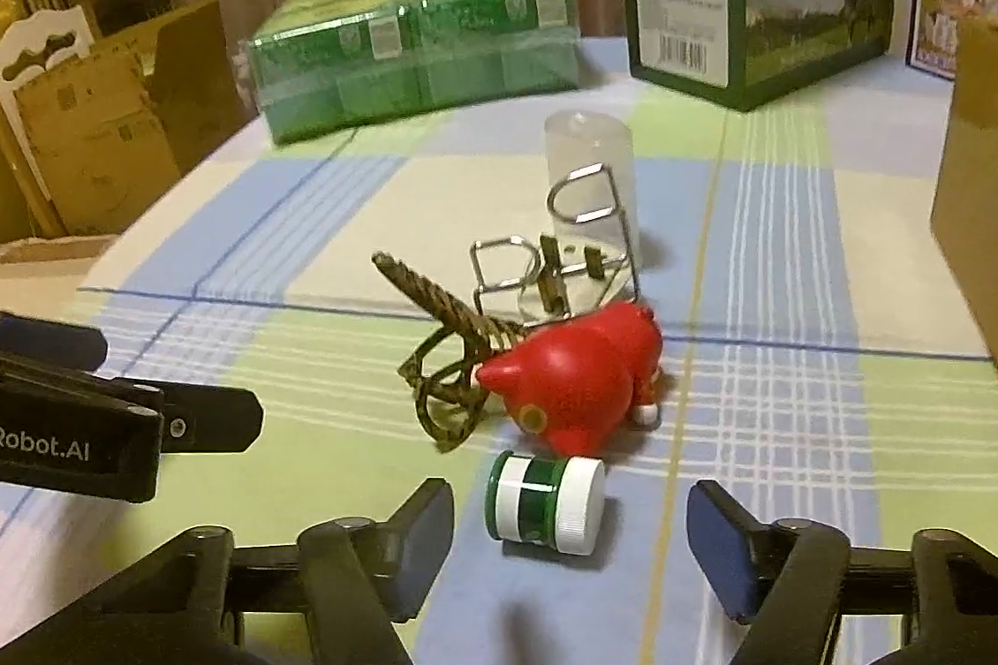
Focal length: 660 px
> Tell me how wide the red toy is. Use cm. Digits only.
4.5
